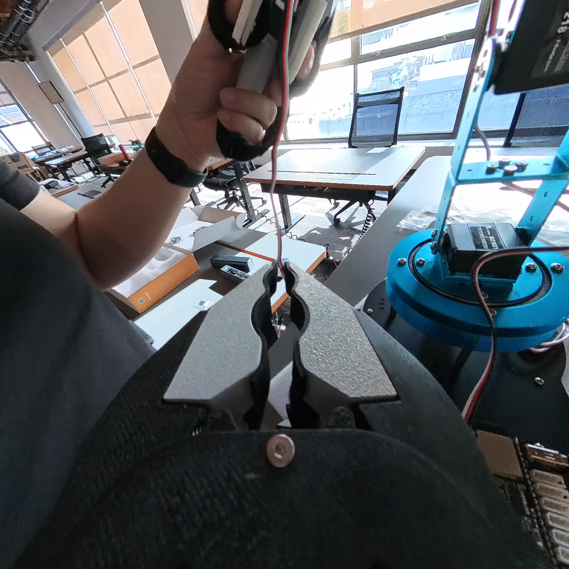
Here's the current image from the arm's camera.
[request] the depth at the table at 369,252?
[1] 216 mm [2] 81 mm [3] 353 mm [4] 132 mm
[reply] [3] 353 mm
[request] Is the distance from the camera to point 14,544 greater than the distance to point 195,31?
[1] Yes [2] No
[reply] [2] No
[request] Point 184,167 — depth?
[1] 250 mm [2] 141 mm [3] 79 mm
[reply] [1] 250 mm
